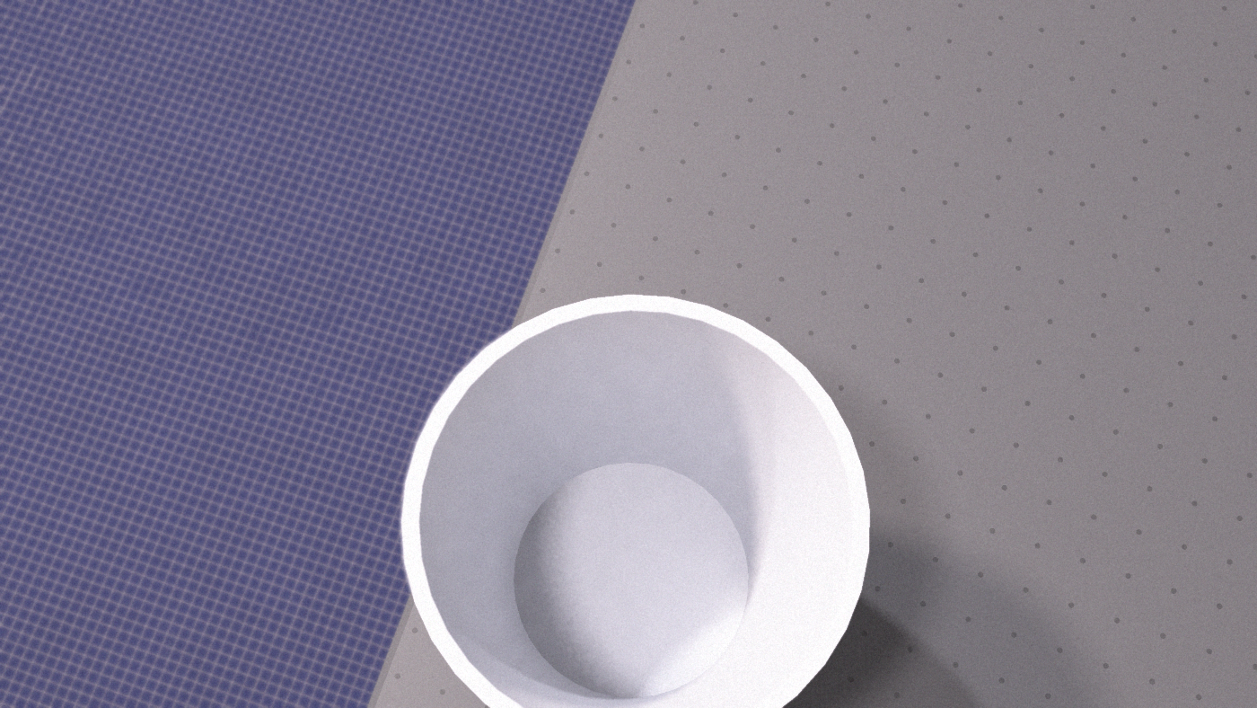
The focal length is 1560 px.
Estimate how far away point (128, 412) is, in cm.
117.8
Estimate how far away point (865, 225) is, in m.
0.37
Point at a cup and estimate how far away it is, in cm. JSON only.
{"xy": [636, 514], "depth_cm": 34.9}
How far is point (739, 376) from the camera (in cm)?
29.7
